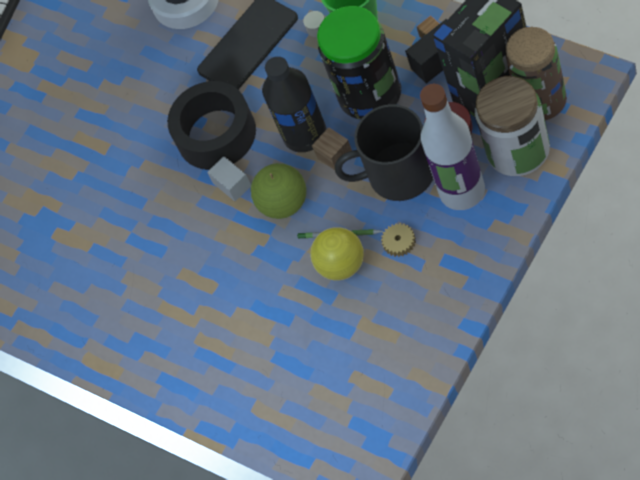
Operator: The ball at (337, 253) vs the point at (530, 333): is the first one nearer the camera? Return a boolean.
Robot: True
Operator: I want to know how far the cylinder at (313, 22) is from the camera.
Robot: Around 272 centimeters.
Operator: Estimate how far from the lens the point at (489, 118) is.
Robot: Around 247 centimeters.
Operator: Give me the range from the camera to the jar at (512, 126).
Robot: Around 246 centimeters.
Operator: Find the distance between the cylinder at (313, 22) and the ball at (337, 253).
Robot: Around 39 centimeters.
Operator: Compute the norm of the vector from the jar at (512, 126) to the point at (344, 155).
Robot: Around 22 centimeters.
